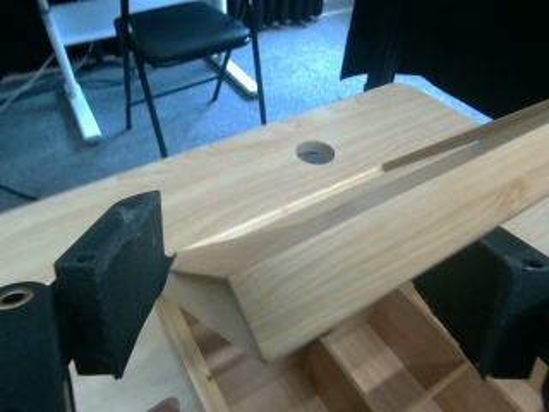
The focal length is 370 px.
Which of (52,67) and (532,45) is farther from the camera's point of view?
(52,67)

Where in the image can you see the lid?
(407, 213)

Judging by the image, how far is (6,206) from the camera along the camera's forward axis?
3.839ft

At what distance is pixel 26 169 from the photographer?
4.266ft

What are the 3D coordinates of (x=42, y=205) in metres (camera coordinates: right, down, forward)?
(-0.255, -0.001, 0.393)

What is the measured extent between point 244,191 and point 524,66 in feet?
3.595

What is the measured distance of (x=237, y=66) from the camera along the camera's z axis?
1.884m

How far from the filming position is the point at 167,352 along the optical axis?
0.955ft

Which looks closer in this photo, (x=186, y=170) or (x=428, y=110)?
(x=186, y=170)

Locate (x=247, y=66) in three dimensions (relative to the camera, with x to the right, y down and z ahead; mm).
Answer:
(-138, -713, 1892)

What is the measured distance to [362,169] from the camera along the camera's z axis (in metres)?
0.462

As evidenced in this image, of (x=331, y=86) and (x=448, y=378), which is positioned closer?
(x=448, y=378)

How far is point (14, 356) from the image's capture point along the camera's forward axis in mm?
50

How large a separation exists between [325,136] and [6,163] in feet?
4.374

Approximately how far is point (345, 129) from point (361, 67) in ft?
3.550

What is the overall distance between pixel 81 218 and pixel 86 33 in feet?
4.880

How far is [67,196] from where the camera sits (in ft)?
1.328

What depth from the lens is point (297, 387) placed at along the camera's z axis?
0.274 meters
